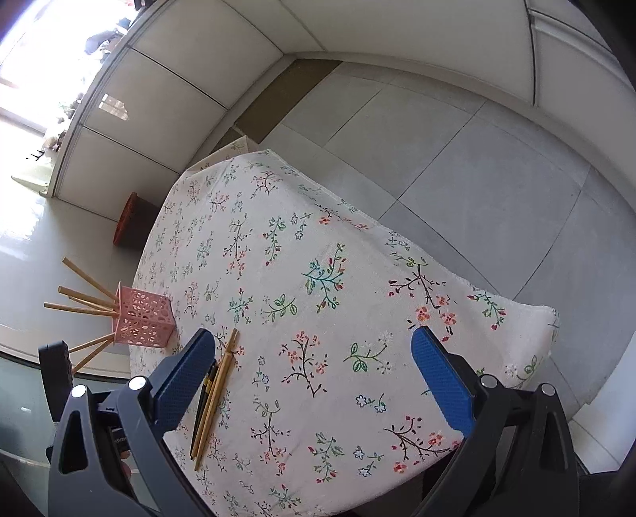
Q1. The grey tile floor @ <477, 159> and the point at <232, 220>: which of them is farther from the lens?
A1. grey tile floor @ <477, 159>

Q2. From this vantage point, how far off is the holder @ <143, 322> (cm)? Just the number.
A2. 30.5

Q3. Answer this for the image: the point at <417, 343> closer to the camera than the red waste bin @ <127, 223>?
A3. Yes.

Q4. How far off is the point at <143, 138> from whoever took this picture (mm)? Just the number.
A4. 826

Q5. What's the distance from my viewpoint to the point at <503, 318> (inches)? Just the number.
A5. 5.6

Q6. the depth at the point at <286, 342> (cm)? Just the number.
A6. 21.2

